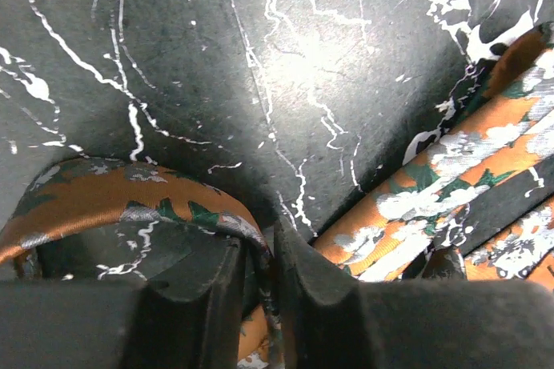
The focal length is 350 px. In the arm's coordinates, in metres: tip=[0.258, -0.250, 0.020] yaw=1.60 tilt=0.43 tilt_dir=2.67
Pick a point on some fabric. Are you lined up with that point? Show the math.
Fabric: pixel (488, 212)
Spot straight below the gripper: (258, 221)
Error right in the image: about 0.127 m
Error up in the image: about -0.016 m, after correcting for the viewing angle (in raw pixels, the point is above the landing spot)
Image right, in the arm's axes = (cos(yaw), sin(yaw)) = (cos(1.60), sin(1.60)) = (-0.029, 1.000)
Image up, in the arm's axes = (-sin(yaw), cos(yaw)) = (-1.000, -0.029)
Move = error right * image right + error up * image up = 0.127 * (-0.029, 1.000) + (-0.016) * (-1.000, -0.029) = (0.012, 0.127) m
Target = tip + move = (0.258, -0.250) + (0.012, 0.127) = (0.270, -0.123) m
Distance to move = sqrt(0.012^2 + 0.127^2) = 0.128 m
Lined up (within 0.02 m)? 0.128 >= 0.02, so no
